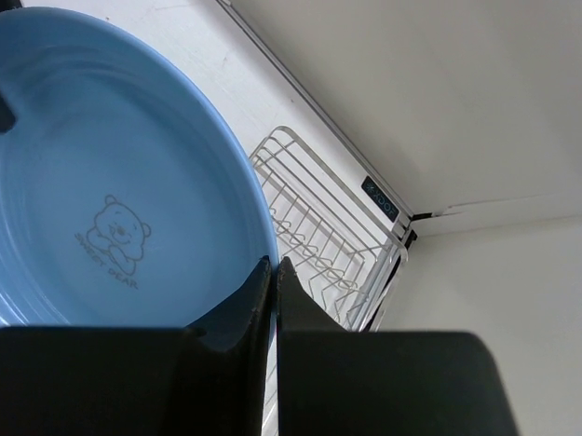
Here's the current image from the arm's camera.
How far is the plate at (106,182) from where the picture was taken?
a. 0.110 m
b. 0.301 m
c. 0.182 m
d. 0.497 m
c.
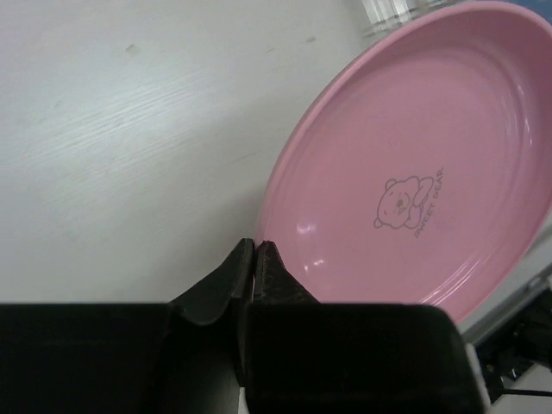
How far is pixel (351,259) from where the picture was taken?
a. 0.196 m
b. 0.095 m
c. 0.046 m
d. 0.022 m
a.
